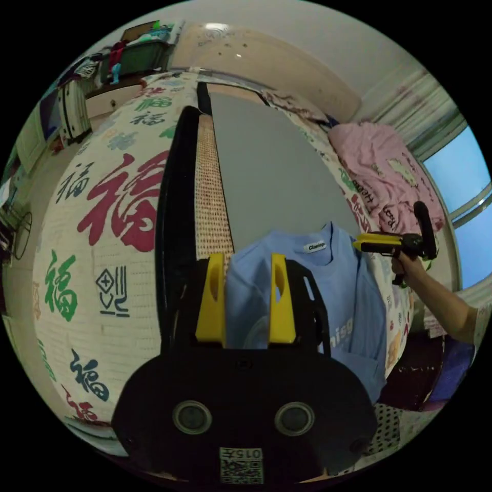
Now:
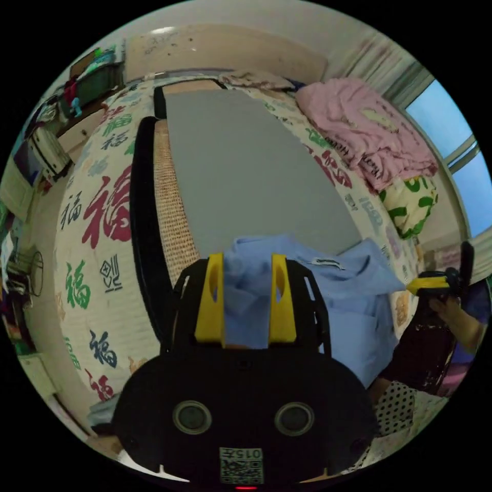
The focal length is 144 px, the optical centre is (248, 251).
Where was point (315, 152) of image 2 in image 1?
[347, 195]
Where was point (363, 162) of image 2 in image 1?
[382, 211]
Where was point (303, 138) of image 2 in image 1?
[337, 177]
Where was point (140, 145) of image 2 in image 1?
[182, 132]
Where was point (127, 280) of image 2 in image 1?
[139, 308]
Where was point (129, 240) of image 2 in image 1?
[150, 252]
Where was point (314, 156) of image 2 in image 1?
[346, 198]
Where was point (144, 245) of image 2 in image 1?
[172, 266]
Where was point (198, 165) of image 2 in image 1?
[247, 180]
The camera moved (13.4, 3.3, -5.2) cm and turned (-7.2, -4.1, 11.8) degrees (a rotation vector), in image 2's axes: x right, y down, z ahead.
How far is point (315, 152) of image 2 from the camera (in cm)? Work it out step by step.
Match in image 1: (347, 195)
Lens distortion: too large to triangulate
Depth: about 57.6 cm
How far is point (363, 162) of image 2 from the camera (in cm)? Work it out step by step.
Match in image 1: (382, 211)
Lens distortion: too large to triangulate
Depth: about 60.9 cm
